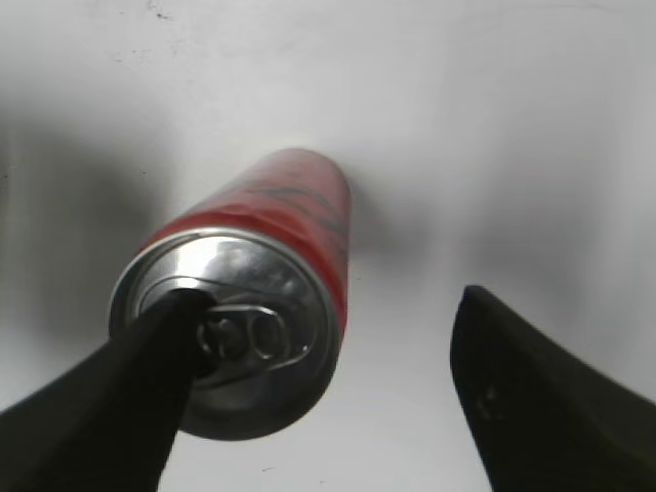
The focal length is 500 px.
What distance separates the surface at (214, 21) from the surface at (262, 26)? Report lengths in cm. 2.4 cm
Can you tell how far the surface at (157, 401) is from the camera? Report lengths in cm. 9.6 cm
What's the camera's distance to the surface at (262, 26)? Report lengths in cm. 25.0 cm
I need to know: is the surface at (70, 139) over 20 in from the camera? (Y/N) N
